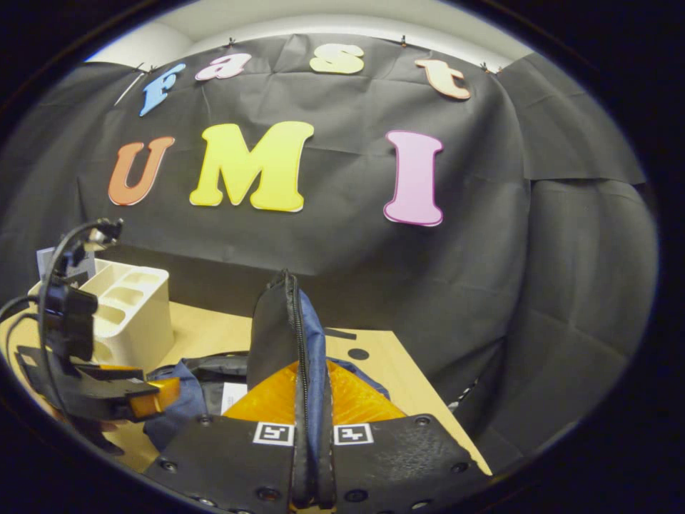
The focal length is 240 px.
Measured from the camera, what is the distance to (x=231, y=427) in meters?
0.053

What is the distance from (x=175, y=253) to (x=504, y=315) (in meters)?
1.098

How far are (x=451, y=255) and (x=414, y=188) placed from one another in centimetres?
23.3

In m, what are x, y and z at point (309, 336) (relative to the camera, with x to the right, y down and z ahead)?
(-0.020, 0.057, 0.140)

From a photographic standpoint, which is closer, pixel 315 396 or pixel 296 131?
pixel 315 396

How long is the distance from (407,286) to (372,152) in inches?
17.25

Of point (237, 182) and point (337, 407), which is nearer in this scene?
point (337, 407)

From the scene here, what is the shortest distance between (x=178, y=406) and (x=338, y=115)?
88.6 centimetres

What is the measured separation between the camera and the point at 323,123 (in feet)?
1.954

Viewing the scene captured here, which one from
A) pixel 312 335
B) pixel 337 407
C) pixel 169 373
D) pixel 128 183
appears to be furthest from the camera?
pixel 128 183

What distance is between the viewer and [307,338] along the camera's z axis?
5.45 inches

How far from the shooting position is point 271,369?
136mm

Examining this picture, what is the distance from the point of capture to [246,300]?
0.630 metres

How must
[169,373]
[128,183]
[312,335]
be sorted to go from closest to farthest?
[312,335]
[169,373]
[128,183]

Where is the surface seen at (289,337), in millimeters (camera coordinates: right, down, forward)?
(-34, 59, 142)

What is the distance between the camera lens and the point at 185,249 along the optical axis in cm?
59.6

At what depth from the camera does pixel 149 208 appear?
1.865ft

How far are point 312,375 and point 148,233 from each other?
2.606ft

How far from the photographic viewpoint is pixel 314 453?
0.053 meters

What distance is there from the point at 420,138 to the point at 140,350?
0.886m

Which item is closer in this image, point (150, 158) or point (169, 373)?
point (169, 373)

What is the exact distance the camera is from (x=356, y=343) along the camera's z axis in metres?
0.614

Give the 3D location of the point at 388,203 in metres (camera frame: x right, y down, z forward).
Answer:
(0.125, -0.163, 0.603)
